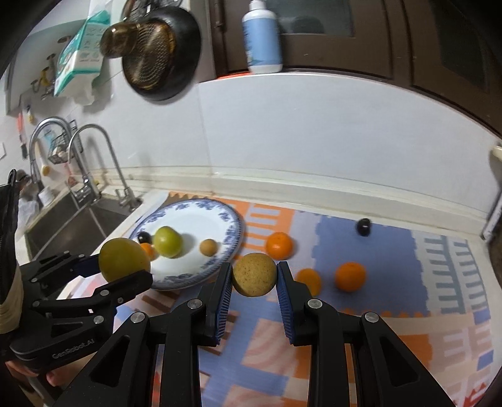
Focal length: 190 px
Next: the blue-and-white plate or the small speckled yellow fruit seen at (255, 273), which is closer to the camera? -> The small speckled yellow fruit
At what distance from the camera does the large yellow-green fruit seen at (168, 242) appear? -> 26.3 centimeters
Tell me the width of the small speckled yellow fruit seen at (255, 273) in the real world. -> 2.5 centimeters
